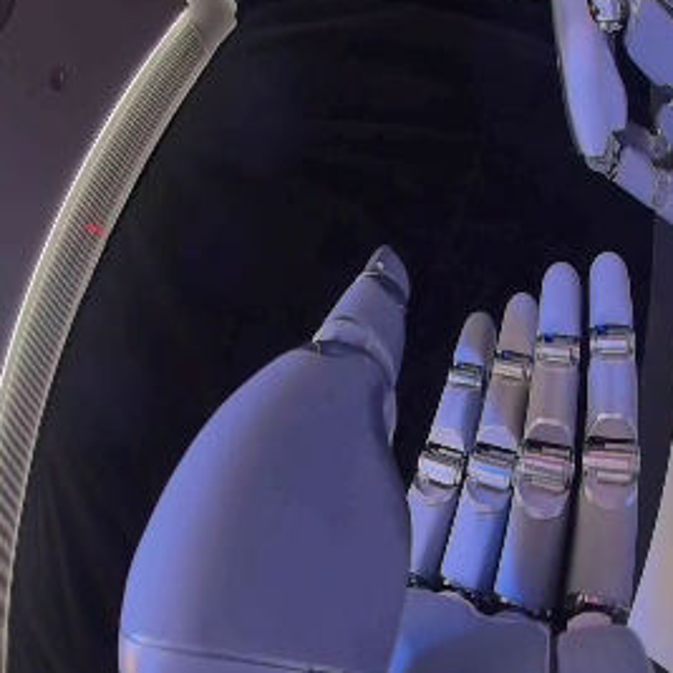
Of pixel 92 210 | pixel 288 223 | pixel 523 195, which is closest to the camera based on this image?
pixel 523 195

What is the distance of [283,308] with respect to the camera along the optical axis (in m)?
0.706

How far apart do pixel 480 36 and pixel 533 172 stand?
418mm

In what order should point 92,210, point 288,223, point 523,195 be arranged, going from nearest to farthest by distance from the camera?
point 523,195 < point 288,223 < point 92,210

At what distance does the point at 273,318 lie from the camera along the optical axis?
709 millimetres

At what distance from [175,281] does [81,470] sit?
1.647 feet

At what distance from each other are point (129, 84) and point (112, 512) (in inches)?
44.31

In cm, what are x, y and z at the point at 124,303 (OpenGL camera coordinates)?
(-61.3, 8.9, -90.9)

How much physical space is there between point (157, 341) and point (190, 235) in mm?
239

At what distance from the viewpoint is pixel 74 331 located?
38.80 inches

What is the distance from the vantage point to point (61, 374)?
3.124ft

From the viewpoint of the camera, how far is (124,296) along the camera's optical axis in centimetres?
91.8

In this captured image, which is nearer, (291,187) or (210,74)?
(291,187)

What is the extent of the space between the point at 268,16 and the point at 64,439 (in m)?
1.382

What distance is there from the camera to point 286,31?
105.8cm

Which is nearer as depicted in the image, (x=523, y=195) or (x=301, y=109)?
(x=523, y=195)

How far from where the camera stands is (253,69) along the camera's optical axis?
104.3 cm

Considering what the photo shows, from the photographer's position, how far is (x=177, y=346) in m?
0.784

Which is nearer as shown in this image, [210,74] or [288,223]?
[288,223]

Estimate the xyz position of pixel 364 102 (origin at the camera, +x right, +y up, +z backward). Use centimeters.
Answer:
(6.1, 47.5, -80.9)

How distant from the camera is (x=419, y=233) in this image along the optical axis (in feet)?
2.130

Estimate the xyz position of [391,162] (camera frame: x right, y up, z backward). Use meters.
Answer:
(0.115, 0.306, -0.721)

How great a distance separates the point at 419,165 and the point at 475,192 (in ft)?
0.430
